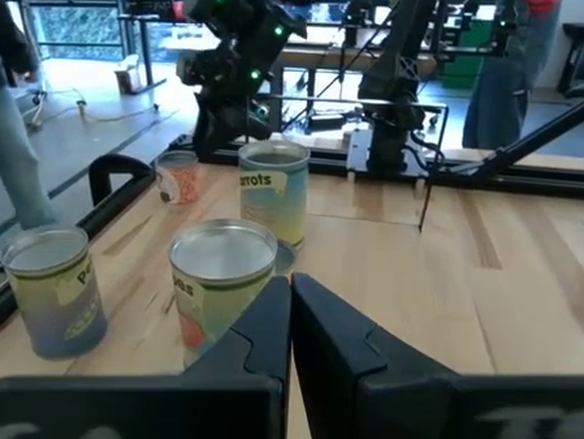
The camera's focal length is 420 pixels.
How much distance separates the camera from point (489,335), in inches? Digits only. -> 16.2
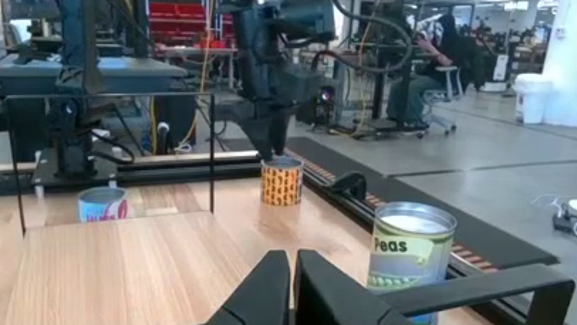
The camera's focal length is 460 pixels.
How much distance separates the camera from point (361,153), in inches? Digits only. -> 178.4
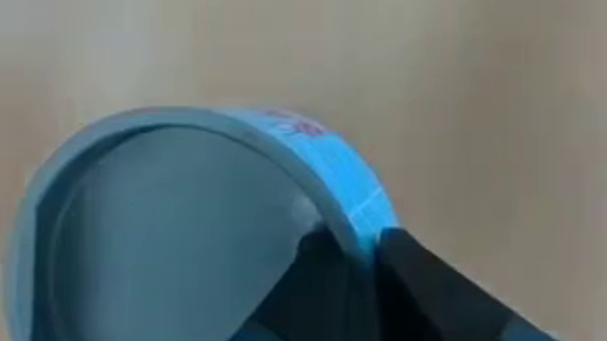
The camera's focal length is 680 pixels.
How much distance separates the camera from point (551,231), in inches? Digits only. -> 7.6
